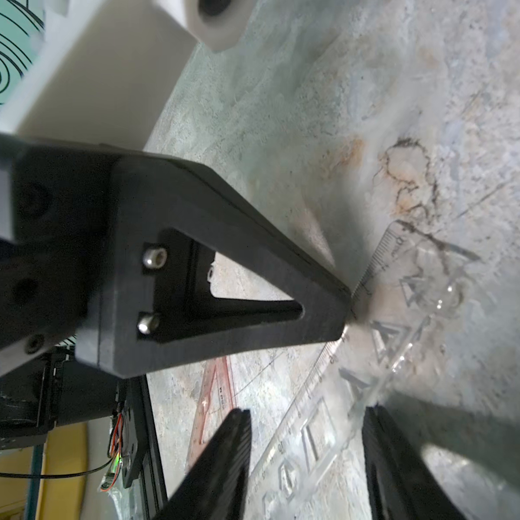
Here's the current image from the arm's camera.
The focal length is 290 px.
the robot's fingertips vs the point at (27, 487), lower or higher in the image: higher
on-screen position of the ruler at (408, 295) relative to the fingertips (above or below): above
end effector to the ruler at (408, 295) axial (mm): 14
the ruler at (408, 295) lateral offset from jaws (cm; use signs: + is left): -3.3
